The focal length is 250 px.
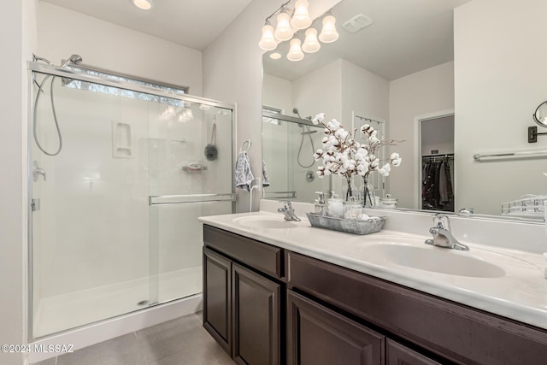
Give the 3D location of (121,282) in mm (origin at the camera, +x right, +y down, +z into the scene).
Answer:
(-1491, 983, 2422)

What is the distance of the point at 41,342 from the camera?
159 cm

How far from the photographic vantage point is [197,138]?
102 inches

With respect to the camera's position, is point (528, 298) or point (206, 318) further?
point (206, 318)

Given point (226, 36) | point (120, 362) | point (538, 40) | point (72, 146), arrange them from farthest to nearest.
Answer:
point (226, 36), point (72, 146), point (120, 362), point (538, 40)

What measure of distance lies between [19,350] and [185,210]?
57.8 inches

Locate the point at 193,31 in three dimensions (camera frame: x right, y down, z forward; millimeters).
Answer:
(-881, -1667, 2715)

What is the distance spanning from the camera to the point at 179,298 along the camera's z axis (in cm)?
218

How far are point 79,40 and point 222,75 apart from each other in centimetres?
137

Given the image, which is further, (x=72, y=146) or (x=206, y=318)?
(x=72, y=146)

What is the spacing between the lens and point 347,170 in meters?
1.39

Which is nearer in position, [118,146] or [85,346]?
[85,346]

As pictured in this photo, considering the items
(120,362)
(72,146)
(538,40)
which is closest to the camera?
(538,40)

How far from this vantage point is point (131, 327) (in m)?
1.89

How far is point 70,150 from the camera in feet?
7.13

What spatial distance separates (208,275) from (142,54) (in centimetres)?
253

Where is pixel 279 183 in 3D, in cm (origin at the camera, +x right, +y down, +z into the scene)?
(5, 1, 207)

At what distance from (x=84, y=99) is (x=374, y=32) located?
7.78ft

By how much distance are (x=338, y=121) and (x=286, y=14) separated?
924mm

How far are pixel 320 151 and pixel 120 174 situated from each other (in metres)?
1.91

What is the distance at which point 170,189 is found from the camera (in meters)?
2.39

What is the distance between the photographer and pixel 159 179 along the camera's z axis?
2.38 m

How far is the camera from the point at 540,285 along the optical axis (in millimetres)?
594
